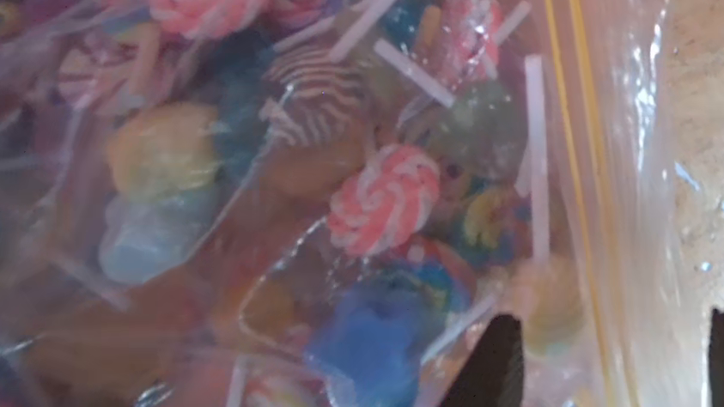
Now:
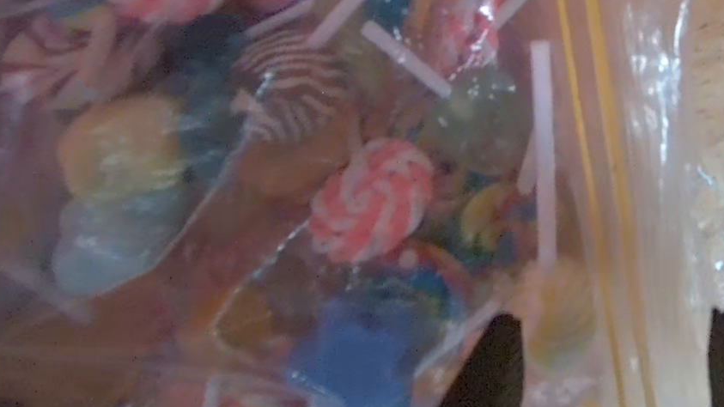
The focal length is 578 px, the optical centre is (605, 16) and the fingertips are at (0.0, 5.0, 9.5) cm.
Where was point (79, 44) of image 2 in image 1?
[127, 57]
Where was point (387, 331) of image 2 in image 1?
[396, 320]
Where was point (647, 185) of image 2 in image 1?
[627, 187]
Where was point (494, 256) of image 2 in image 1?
[493, 252]
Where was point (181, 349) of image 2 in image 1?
[211, 333]
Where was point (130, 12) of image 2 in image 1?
[173, 28]
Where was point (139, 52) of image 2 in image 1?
[181, 64]
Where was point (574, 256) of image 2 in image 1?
[564, 254]
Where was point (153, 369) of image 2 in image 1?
[185, 352]
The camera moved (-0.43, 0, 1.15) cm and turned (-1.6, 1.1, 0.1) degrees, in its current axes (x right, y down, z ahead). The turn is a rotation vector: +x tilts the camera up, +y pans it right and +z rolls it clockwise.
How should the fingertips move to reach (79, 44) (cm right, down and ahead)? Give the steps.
In image 1: (127, 57)
Lens distortion: small
With the camera's turn undone = (127, 57) rotated by (1.6, -1.1, -0.1) degrees = (109, 42)
Parallax in x = 109 − 79 = 30 px
Pixels from centre = 109 − 605 = -496 px
Depth = (focal length × move right − pixels from centre × move ahead) ÷ parallax = (578 × (-0.43) − (-496) × 1.15) ÷ 30 = (-248.54 − (-570.4)) ÷ 30 = 321.86 ÷ 30 = 10.7 cm
Right of the camera = (x − centre x) × depth ÷ focal length = (79 − 605) × 10.7 ÷ 578 = -9.7 cm
Down from the camera = (y − centre y) × depth ÷ focal length = (44 − 16) × 10.7 ÷ 578 = 0.5 cm
Offset = (right, down, depth) − fingertips = (-9.7, 0.5, 10.7) − (0.0, 5.0, 9.5) = (-9.7, -4.5, 1.2) cm
Would closing now pinch that exact spot? no
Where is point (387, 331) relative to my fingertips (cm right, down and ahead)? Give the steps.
In image 1: (396, 320)
Lens distortion: small
With the camera's turn undone = (396, 320) rotated by (1.6, -1.1, -0.1) degrees = (387, 302)
Parallax in y = 302 − 331 = -29 px
Pixels from centre = 302 − 16 = 286 px
Depth = (focal length × move down − pixels from centre × move ahead) ÷ parallax = (578 × 0 − 286 × 1.15) ÷ (-29) = (0 − 328.9) ÷ (-29) = -328.9 ÷ (-29) = 11.3 cm
Right of the camera ≈ -4.3 cm
Down from the camera ≈ 5.8 cm
Offset = (right, down, depth) − fingertips = (-4.3, 5.8, 11.3) − (0.0, 5.0, 9.5) = (-4.3, 0.8, 1.8) cm
Would closing now pinch that exact spot? maybe
